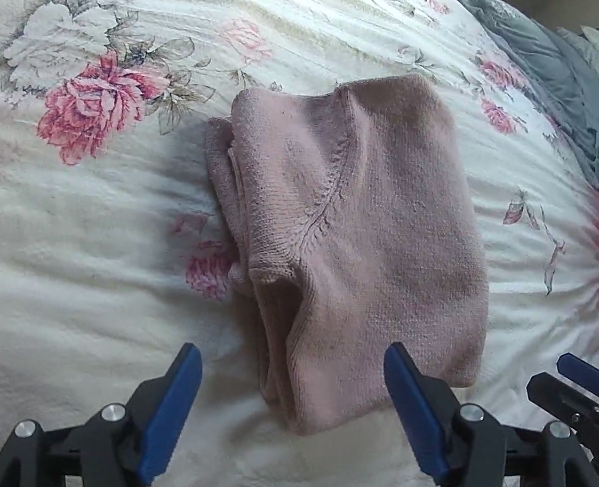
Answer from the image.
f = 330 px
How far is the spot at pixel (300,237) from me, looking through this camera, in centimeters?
approx. 21.8 centimeters
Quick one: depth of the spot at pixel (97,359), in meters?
approx. 0.178 meters
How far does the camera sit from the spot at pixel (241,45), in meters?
approx. 0.306 meters
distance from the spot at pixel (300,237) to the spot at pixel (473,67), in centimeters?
approx. 58.0 centimeters
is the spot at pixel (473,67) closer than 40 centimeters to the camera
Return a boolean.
false
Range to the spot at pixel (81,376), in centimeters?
approx. 16.9 centimeters
